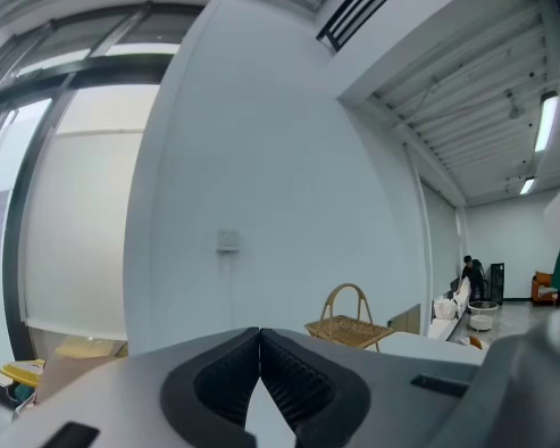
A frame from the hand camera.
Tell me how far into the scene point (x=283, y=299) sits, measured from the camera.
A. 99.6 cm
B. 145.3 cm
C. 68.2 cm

C

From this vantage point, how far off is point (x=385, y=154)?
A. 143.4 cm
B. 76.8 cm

A

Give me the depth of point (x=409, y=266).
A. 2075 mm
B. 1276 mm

B

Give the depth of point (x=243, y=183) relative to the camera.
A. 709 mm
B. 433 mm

A

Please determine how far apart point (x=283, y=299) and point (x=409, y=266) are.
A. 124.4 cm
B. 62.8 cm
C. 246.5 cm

A

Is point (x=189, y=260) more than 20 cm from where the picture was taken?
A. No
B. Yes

B

